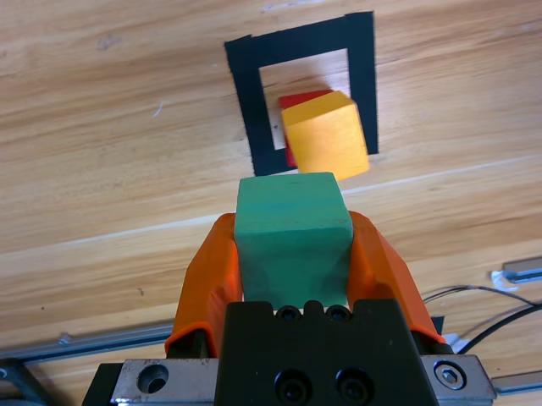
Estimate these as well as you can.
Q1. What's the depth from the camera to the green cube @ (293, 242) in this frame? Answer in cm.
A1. The camera is 11.3 cm from the green cube @ (293, 242).

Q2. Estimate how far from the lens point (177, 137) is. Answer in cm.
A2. That's 25.7 cm.

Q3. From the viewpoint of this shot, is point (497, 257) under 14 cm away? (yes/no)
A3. no

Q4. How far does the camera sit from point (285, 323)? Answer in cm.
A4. About 7.4 cm from the camera.

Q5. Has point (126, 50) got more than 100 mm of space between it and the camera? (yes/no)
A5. yes

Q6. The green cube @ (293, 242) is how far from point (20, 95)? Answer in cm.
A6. About 24.3 cm apart.

